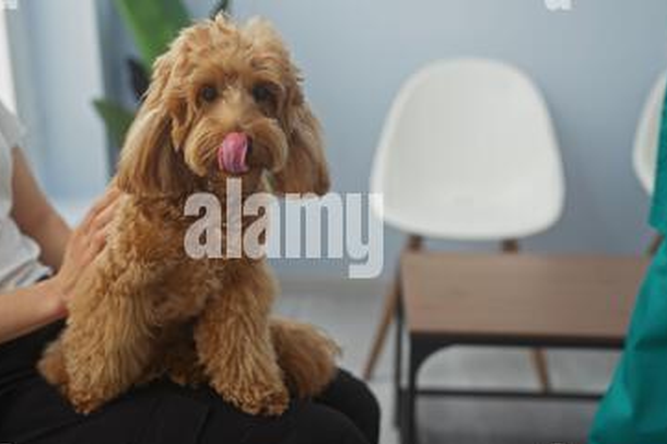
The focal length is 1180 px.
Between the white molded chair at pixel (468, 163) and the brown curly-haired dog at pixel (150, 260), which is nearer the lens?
The nearer one is the brown curly-haired dog.
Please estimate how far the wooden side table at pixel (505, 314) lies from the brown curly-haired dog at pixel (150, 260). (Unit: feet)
About 3.6 feet.
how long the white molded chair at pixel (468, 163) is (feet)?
around 2.2 feet
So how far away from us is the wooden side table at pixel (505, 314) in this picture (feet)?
I'd say 8.2 feet.
